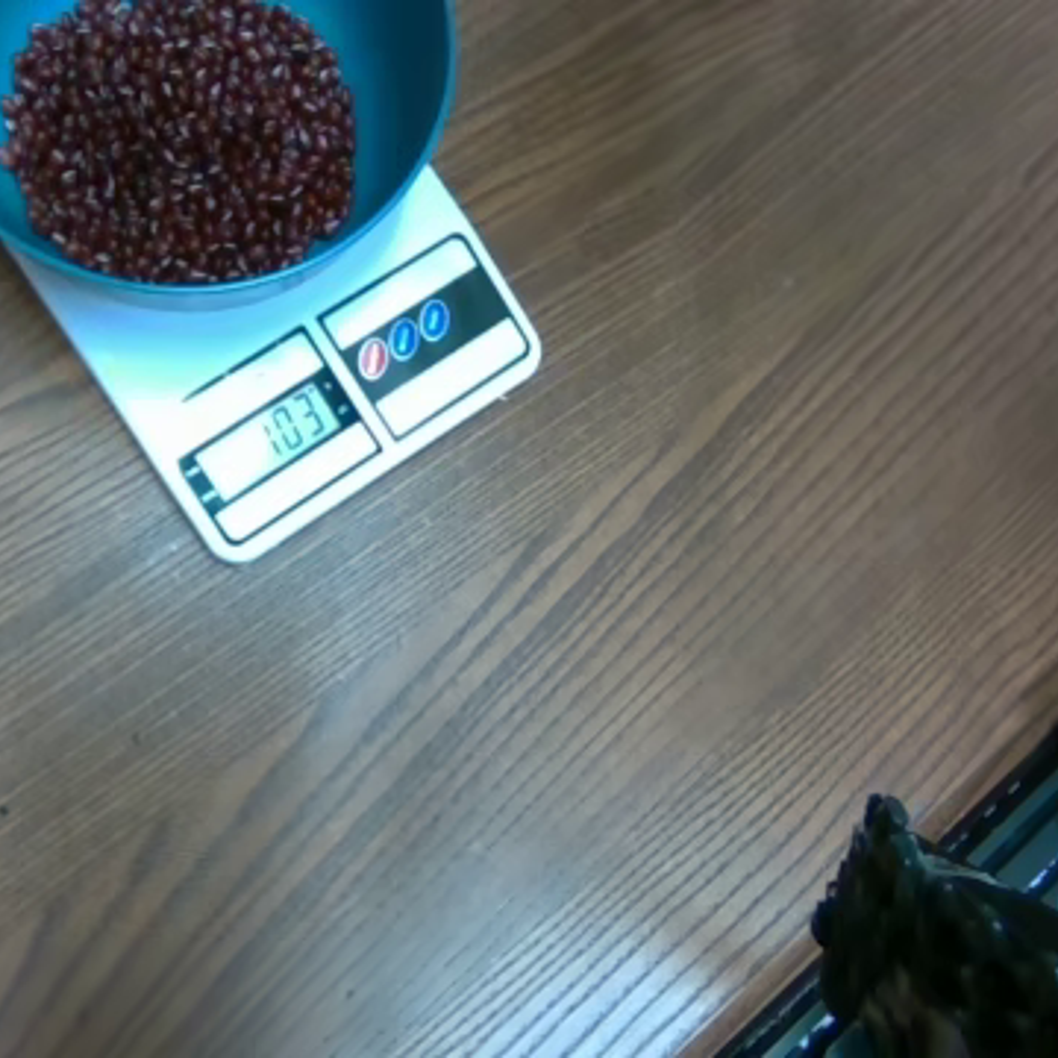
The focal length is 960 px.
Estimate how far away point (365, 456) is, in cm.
36.3
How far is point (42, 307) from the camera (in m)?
0.364
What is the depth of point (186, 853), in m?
0.349
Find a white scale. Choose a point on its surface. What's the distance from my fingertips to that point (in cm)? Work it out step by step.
Where the fingertips would meet: at (389, 869), depth ~ 9.5 cm
White scale: at (283, 395), depth ~ 35.7 cm
Ahead = object depth - fingertip depth = 35.7 - 9.5 = 26.2 cm
Right of the fingertips ~ -4.2 cm
Down from the fingertips ~ -8.5 cm
Total distance = sqrt(ahead**2 + right**2 + down**2) = sqrt(26.2**2 + (-4.2)**2 + (-8.5)**2) = 27.9 cm
